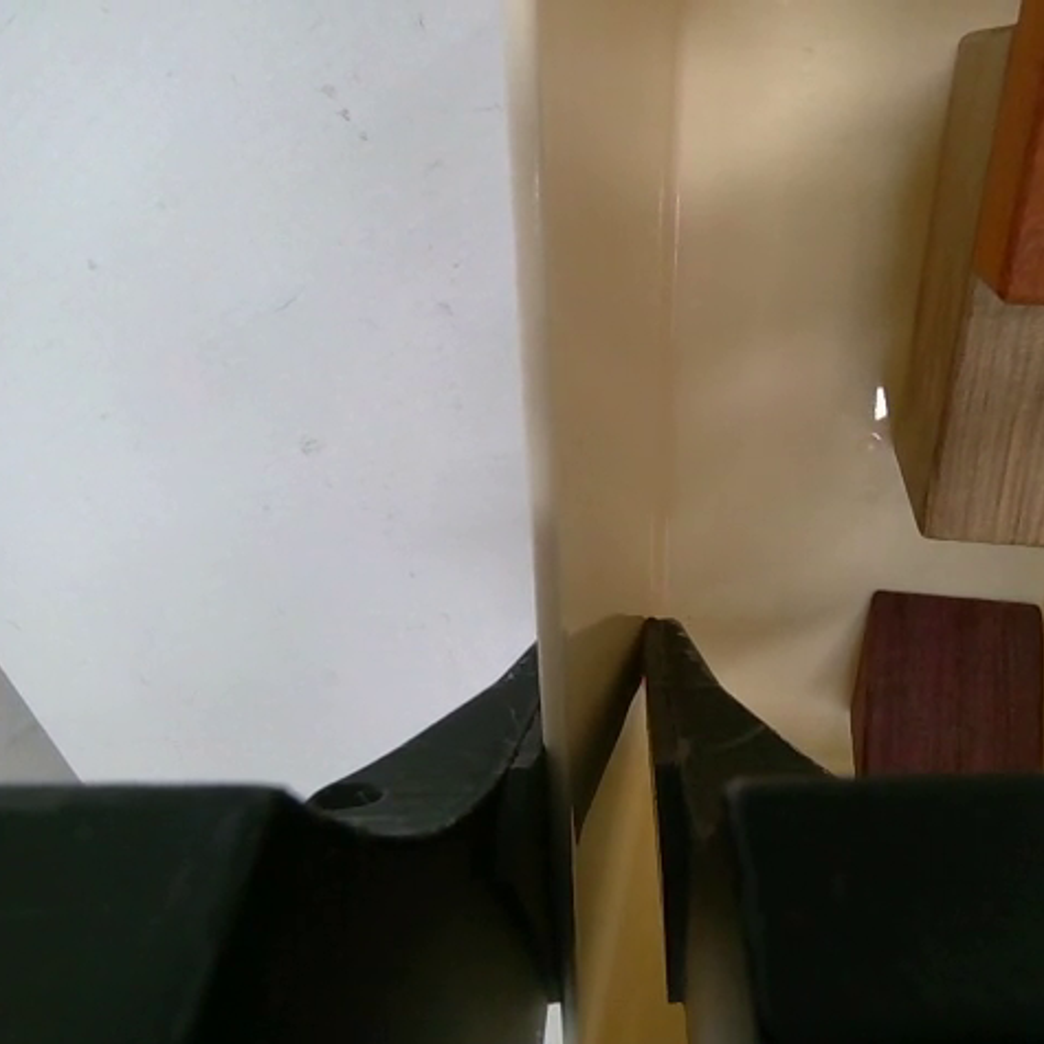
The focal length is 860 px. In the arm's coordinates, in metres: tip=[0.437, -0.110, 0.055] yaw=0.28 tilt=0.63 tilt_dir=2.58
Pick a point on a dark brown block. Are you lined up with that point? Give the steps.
Dark brown block: pixel (950, 686)
Going straight down, the gripper lands at: (670, 576)
Error right in the picture: about 0.055 m
Error up in the picture: about -0.008 m
Picture right, in the arm's axes = (cos(yaw), sin(yaw)) = (cos(0.28), sin(0.28)) = (0.961, 0.276)
Picture up, in the arm's axes = (-sin(yaw), cos(yaw)) = (-0.276, 0.961)
Move = error right * picture right + error up * picture up = 0.055 * (0.961, 0.276) + (-0.008) * (-0.276, 0.961) = (0.055, 0.007) m
New position = tip + move = (0.437, -0.110) + (0.055, 0.007) = (0.492, -0.103) m
Distance to move = sqrt(0.055^2 + 0.007^2) = 0.055 m
Lined up (within 0.02 m)? 0.055 >= 0.02, so no
